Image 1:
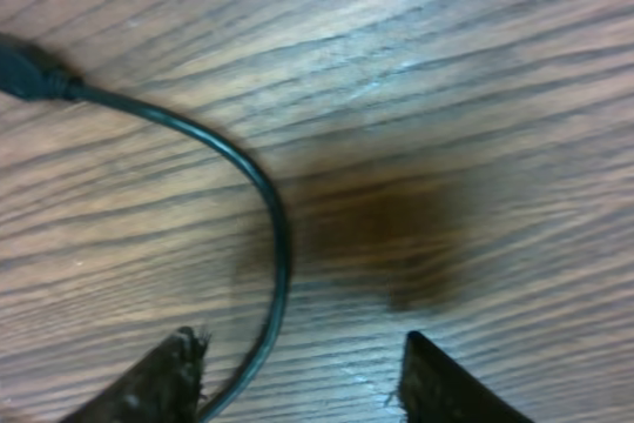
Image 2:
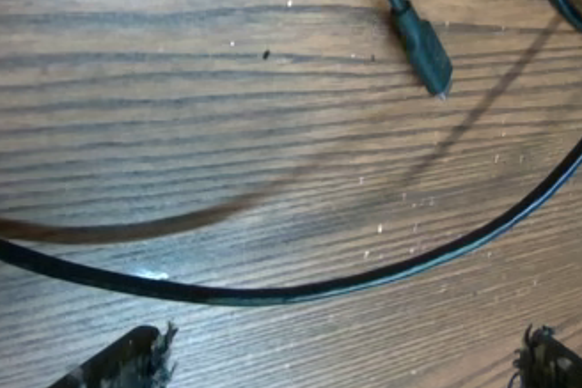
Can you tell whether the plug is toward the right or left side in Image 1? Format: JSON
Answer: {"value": "left"}
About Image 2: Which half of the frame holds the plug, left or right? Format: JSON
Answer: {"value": "right"}
